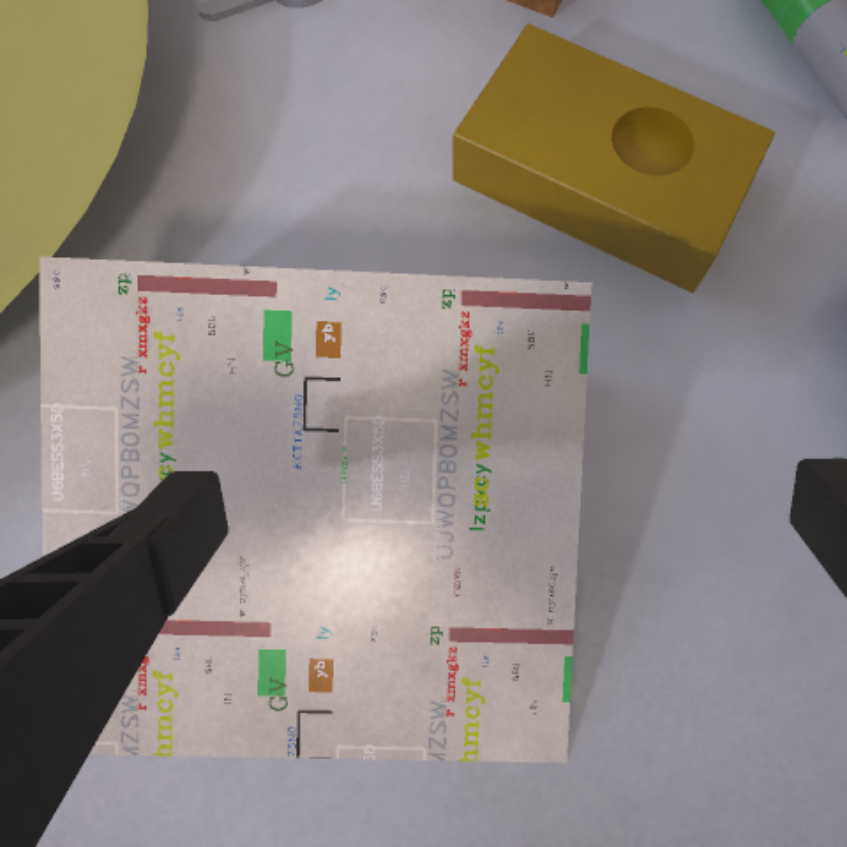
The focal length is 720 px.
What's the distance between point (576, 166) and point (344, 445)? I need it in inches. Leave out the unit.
3.7
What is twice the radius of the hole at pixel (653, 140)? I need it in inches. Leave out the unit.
0.9
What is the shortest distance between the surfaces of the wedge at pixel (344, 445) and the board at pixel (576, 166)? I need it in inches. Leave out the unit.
1.4
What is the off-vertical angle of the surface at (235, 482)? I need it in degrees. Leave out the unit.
66
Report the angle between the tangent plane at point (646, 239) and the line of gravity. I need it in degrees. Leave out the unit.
0
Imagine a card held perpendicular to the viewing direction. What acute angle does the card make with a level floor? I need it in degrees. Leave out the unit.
19
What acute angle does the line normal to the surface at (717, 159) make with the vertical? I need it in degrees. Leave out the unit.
0
